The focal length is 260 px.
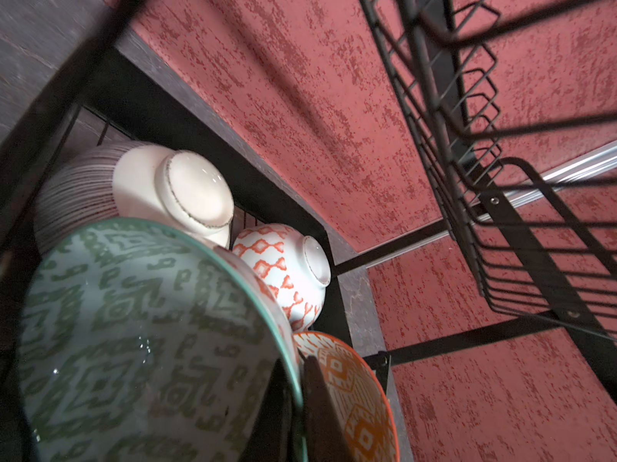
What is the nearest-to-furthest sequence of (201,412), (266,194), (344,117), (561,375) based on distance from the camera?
(201,412) < (266,194) < (344,117) < (561,375)

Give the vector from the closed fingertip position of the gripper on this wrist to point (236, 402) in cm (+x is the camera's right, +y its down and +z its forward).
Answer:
(-2.7, 2.8, 2.9)

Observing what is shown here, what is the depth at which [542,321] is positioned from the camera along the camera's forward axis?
0.20 meters

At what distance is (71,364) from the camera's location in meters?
0.11

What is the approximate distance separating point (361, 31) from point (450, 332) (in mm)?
559

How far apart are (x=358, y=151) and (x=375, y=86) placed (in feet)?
0.36

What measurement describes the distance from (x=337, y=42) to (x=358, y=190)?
0.27 m

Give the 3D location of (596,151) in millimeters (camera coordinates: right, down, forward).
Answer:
(561, -146, 547)

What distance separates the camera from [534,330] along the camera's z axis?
8.13 inches

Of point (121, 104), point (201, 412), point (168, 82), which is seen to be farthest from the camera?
point (168, 82)

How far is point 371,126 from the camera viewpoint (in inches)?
17.34

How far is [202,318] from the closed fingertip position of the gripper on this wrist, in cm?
5.9

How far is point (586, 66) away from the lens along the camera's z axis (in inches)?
16.10

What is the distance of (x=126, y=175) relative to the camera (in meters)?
0.13

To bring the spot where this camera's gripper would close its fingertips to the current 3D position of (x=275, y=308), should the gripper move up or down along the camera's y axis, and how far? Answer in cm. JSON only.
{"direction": "up", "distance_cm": 2.6}

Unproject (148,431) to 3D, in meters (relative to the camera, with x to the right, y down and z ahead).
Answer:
(-0.077, 0.089, 0.121)

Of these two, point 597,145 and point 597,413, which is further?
point 597,145

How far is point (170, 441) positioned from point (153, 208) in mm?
106

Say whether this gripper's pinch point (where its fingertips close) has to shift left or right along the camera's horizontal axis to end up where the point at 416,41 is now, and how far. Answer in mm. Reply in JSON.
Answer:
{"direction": "right", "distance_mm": 29}

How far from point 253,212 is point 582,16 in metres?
0.48

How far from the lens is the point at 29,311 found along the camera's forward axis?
0.09m

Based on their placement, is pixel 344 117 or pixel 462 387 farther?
pixel 462 387

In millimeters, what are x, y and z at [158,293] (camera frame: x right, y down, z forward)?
(-75, 29, 125)

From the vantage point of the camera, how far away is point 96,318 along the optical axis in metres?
0.11

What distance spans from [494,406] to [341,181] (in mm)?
472

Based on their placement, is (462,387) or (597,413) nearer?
(597,413)

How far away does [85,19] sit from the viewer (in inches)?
8.87
